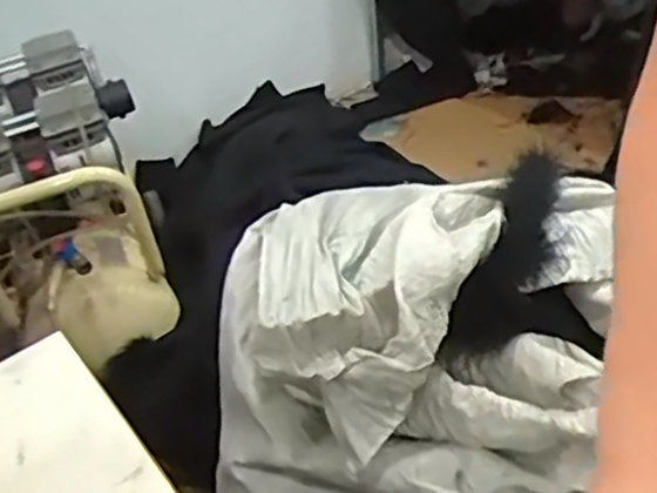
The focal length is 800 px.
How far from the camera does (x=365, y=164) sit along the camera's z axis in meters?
1.643

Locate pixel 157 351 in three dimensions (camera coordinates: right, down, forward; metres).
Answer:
(-0.275, 0.169, 1.269)

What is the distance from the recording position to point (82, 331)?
124.1 centimetres

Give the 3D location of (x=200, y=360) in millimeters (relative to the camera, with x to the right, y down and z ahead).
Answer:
(-205, 182, 1260)

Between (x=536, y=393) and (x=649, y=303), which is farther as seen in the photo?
(x=536, y=393)

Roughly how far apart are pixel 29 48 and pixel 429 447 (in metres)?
1.112

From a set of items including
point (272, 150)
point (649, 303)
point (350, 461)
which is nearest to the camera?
point (649, 303)

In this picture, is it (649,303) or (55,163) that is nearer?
(649,303)

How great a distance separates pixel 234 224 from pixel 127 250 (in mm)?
256

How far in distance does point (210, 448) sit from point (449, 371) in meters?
0.544

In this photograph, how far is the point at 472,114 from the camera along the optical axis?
2066 mm

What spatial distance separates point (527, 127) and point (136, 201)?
45.24 inches

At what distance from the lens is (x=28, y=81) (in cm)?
145.4

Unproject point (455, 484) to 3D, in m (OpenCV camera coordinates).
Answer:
(0.113, 0.212, 0.716)

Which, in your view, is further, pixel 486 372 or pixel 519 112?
pixel 519 112

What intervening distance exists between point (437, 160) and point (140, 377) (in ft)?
3.332

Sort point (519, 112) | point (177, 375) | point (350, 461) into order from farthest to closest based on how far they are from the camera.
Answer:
point (519, 112) → point (177, 375) → point (350, 461)

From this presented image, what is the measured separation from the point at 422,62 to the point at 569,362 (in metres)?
1.643

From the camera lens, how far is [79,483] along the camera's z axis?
41.4cm

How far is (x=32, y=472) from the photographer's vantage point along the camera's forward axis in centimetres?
42.4

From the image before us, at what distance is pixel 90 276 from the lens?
4.093 ft

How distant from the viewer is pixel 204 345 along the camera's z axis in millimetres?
1282

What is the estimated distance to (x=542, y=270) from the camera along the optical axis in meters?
0.776
